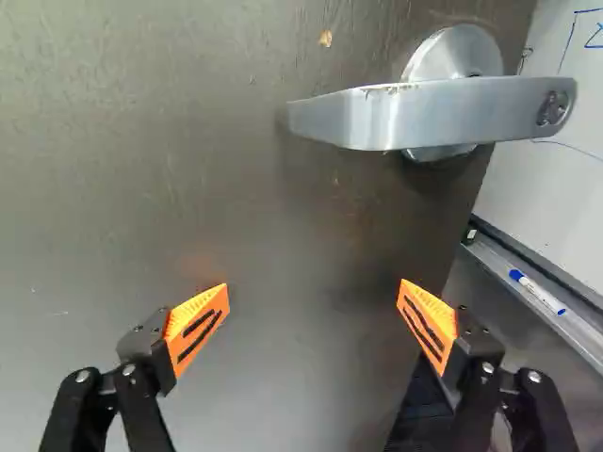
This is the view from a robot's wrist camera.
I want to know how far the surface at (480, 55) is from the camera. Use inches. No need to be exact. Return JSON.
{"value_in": 6}
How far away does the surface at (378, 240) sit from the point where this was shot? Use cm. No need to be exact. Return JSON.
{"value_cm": 21}
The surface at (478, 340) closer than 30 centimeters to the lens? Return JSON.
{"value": true}
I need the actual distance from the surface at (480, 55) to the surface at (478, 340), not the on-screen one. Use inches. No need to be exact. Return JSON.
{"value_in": 7}
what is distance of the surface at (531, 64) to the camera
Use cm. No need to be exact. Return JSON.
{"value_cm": 46}
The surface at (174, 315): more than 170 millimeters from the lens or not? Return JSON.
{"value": false}
